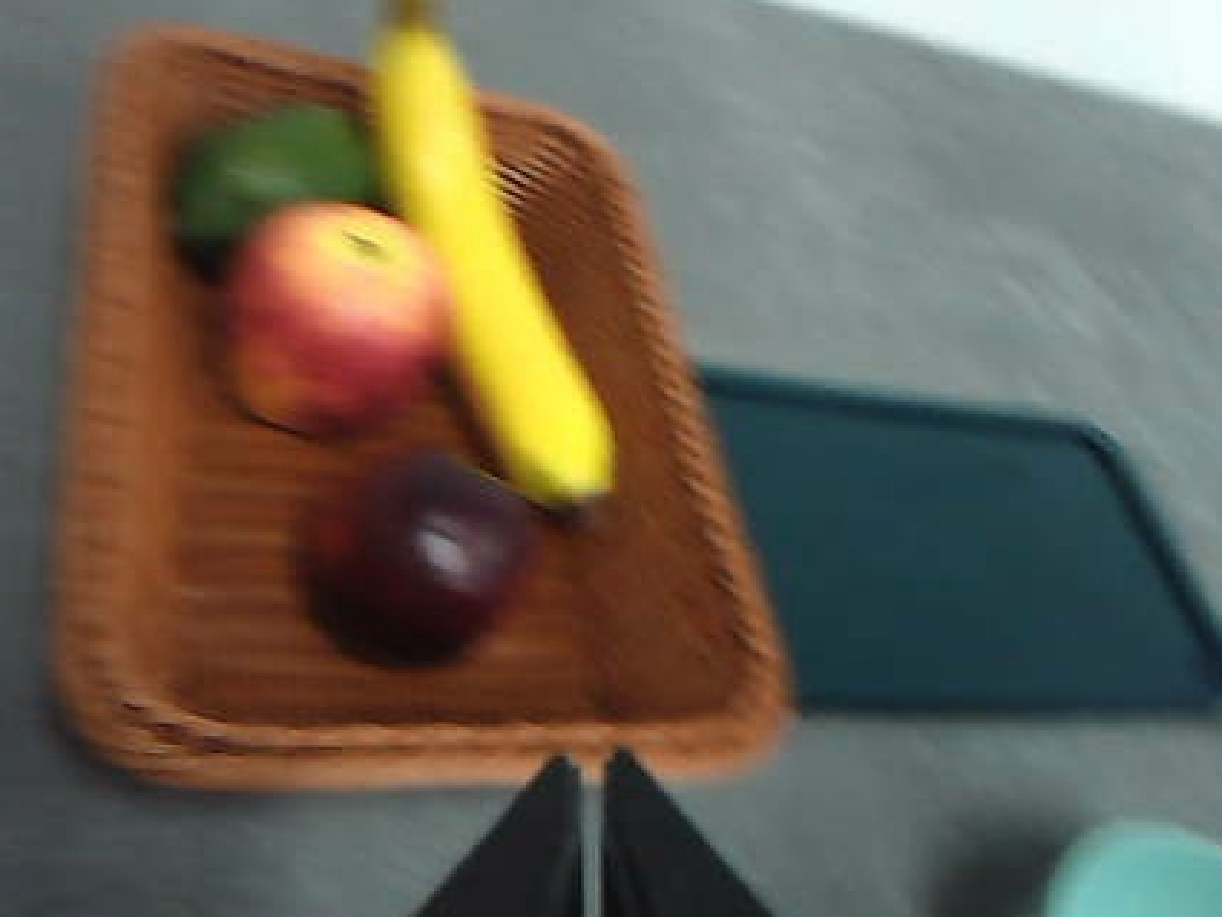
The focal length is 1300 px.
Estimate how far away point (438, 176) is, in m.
0.45
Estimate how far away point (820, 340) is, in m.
0.60
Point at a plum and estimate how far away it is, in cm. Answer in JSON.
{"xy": [418, 556], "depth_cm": 35.0}
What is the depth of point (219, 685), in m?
0.36
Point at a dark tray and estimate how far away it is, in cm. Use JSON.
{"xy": [944, 550], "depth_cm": 53.8}
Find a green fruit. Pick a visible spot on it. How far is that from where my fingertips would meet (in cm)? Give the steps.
Where the fingertips would meet: at (604, 793), depth ≈ 12.3 cm
Green fruit: at (268, 168), depth ≈ 43.1 cm
Ahead = object depth − fingertip depth = 43.1 − 12.3 = 30.8 cm
Right of the fingertips ≈ -10.8 cm
Down from the fingertips ≈ -13.2 cm
Straight-line distance = √(ahead² + right² + down²) = √(30.8² + (-10.8)² + (-13.2)²) = 35.2 cm
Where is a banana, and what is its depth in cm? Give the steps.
Position in the image: (481, 260)
Opposite edges: (385, 9), (572, 504)
Apparent size = √((572 − 385)² + (504 − 9)²) = 529 px
Physical size ≈ 18.1 cm
Distance from the camera = focal length × physical size ÷ apparent size = 1300 × 18.1 ÷ 529 = 44.5 cm
